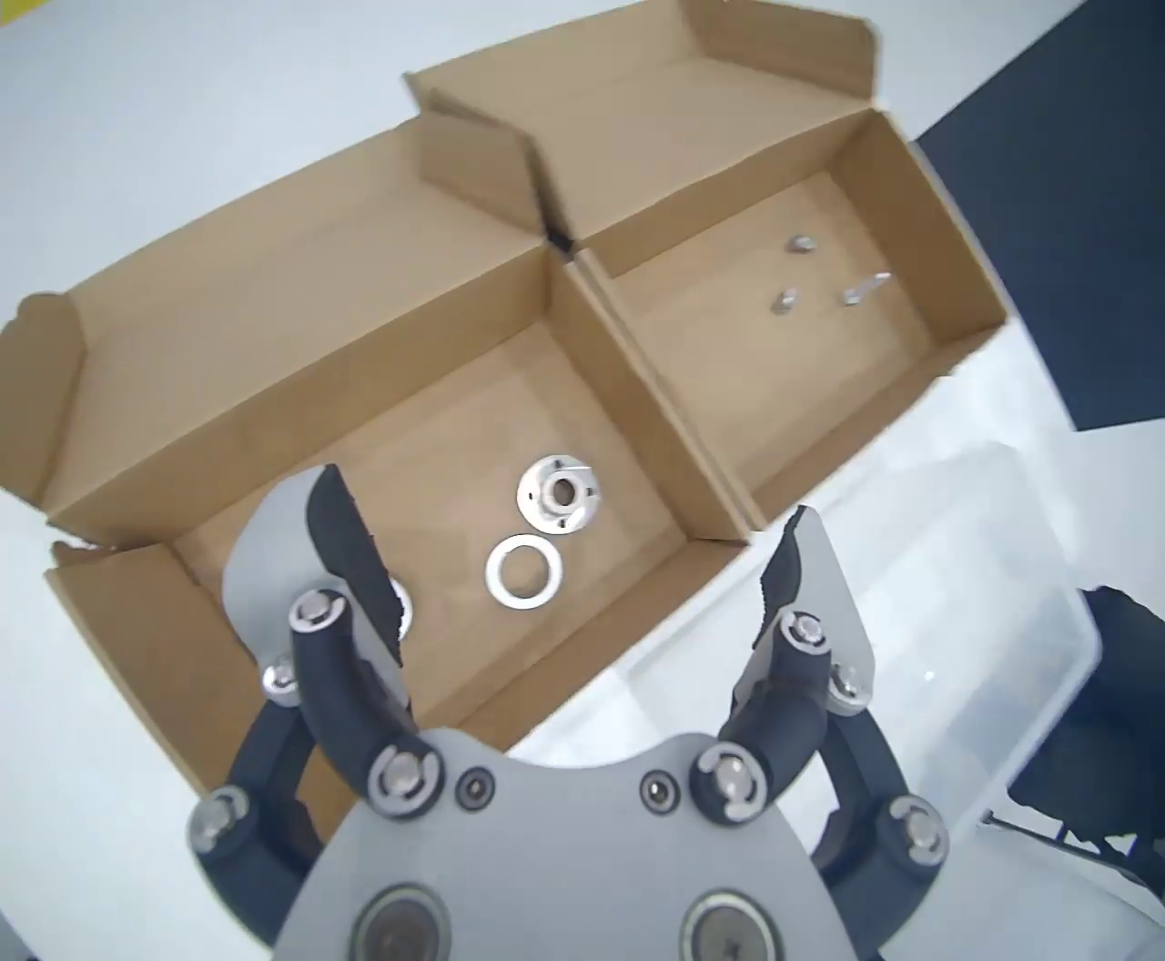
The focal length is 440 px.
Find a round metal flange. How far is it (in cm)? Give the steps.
Pixel: (560, 495)
Edges: (545, 458), (569, 532)
Size in the image = √((569 − 545)² + (532 − 458)²) = 78 px
True size ≈ 5.5 cm
Depth = focal length × true size / size in the image = 440 × 5.5 / 78 = 31.0 cm
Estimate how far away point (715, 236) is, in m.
0.361
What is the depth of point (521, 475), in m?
0.309
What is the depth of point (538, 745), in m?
0.295
